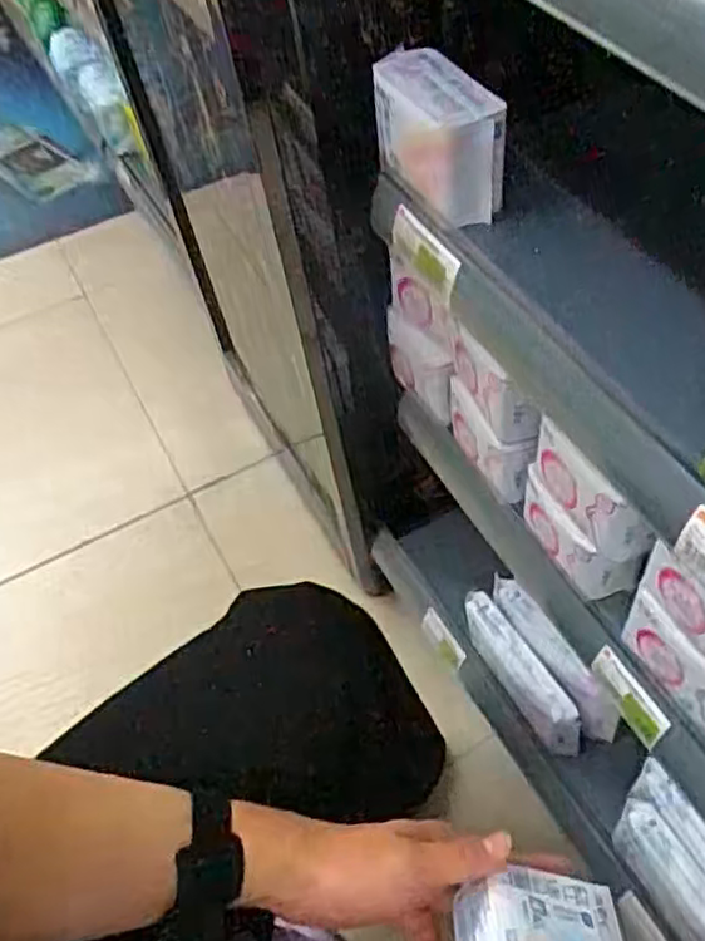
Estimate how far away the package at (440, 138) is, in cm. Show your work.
Edge pixels: (439, 52), (440, 218)
Physical span ≈ 12.0 cm
Span in pixels = sqrt((440 - 439)^2 + (218 - 52)^2) = 166 px
Focal length ≈ 810 px
Distance = focal length * physical span / span in pixels = 810 * 12.0 / 166 = 58.6 cm
